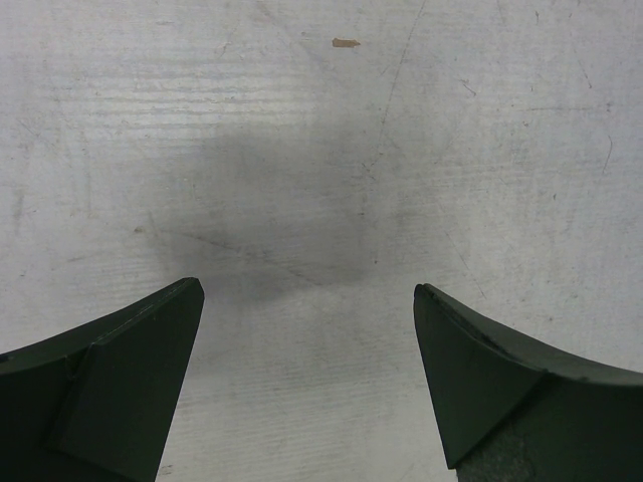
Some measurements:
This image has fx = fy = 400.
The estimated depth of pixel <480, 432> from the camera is 9 centimetres.
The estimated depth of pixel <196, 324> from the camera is 15 centimetres.
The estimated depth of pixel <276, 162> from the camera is 18 centimetres.
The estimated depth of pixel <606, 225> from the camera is 23 centimetres.
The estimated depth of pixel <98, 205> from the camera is 17 centimetres.
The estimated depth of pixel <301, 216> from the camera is 19 centimetres.
